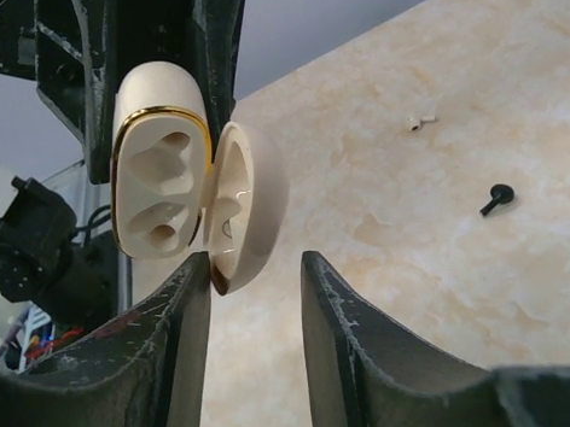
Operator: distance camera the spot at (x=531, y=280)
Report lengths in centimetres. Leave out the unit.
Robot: 37.2
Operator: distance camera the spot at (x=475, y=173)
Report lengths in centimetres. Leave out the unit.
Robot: 45.7
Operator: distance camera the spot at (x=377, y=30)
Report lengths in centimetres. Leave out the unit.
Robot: 68.4
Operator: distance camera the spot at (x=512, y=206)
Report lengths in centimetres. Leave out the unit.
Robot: 41.8
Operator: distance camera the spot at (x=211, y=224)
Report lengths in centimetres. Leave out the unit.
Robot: 13.2
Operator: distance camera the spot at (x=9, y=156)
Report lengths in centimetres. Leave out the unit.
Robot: 75.2
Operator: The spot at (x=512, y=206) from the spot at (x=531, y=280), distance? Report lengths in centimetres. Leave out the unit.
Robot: 7.0
